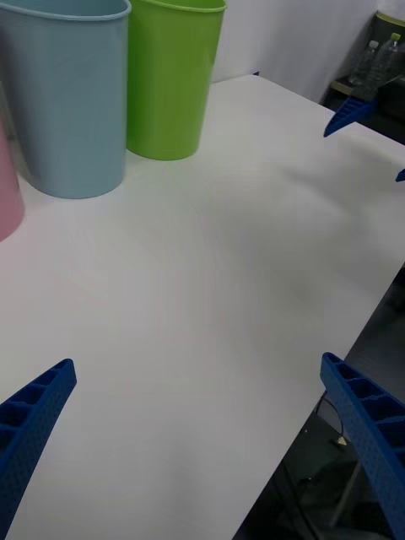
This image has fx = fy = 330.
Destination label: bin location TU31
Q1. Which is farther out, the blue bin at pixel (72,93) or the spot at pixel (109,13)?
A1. spot at pixel (109,13)

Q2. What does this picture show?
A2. A white table with pink, light blue and green bins at its upper left, seen between the blue fingers of a gripper, with part of another blue gripper and some clear bottles at the upper right.

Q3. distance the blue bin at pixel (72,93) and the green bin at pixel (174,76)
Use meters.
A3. 0.16

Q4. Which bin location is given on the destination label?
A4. The bin location is TU31.

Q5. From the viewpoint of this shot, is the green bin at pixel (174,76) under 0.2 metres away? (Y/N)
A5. N.

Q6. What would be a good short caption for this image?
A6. Colorful bins on a white table, viewed from a gripper with blue fingers.

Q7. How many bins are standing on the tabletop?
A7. Three

